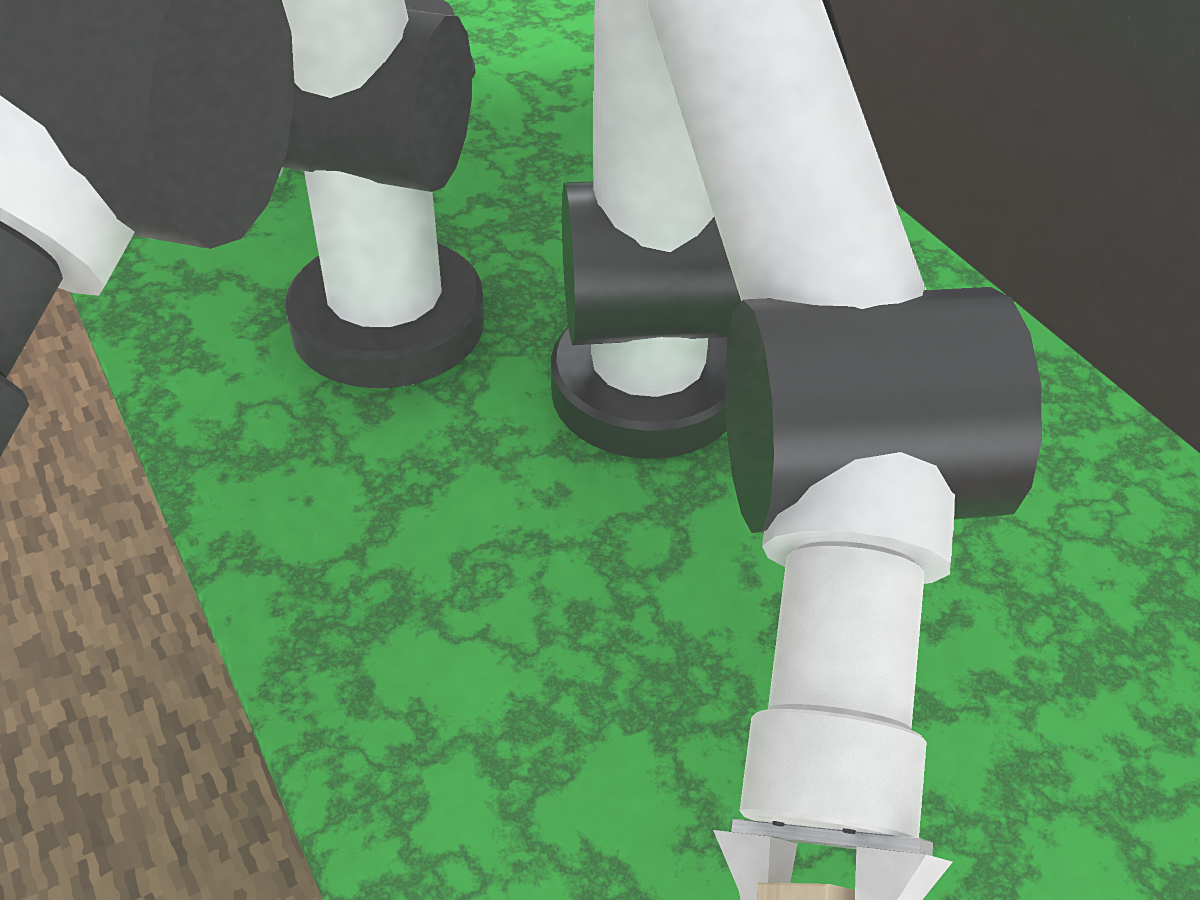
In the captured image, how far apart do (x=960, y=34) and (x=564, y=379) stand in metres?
0.701

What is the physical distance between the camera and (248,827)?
64.07 inches

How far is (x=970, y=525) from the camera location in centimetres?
81.9

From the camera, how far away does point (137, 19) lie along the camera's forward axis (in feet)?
1.358

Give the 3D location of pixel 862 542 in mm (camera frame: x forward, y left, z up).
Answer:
(514, -107, -38)

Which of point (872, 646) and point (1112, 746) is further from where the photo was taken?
point (1112, 746)

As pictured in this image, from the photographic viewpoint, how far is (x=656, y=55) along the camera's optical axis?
68.3 cm

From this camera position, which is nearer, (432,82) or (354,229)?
(432,82)

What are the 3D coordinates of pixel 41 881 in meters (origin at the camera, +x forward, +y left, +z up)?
(1.572, 0.699, -0.540)

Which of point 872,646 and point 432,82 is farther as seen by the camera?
point 432,82

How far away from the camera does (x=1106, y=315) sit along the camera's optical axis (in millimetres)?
1250

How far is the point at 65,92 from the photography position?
0.419 m

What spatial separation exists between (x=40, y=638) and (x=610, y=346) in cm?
133.6

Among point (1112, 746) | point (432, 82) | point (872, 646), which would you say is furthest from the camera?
point (432, 82)

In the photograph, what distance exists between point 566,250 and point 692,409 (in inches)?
5.29

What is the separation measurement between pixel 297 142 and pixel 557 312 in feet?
0.836

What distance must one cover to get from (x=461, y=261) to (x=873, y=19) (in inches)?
27.68

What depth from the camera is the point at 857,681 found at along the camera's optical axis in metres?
0.493

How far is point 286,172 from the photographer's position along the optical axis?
1.088 metres

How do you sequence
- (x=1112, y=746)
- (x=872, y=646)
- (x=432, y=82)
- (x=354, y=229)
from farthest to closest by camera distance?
(x=354, y=229) → (x=432, y=82) → (x=1112, y=746) → (x=872, y=646)

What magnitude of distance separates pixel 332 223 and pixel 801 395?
43.8 centimetres

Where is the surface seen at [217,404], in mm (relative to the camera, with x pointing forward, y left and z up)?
(886, 270, 32)

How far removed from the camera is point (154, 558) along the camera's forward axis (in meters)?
1.934
